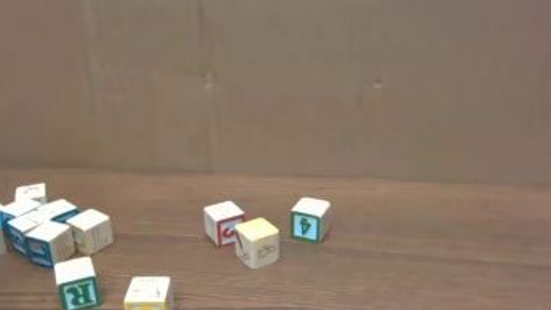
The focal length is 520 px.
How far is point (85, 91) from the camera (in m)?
0.64
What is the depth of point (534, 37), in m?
0.51
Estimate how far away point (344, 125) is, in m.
0.59
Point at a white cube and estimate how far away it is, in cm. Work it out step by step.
Position in the image: (91, 222)
Edges: (86, 212), (98, 250)
Size in the image = √((98 - 86)² + (250 - 212)²) = 40 px
Actual size ≈ 3.8 cm
Distance from the camera = focal length × actual size / size in the image = 520 × 3.8 / 40 = 49.4 cm
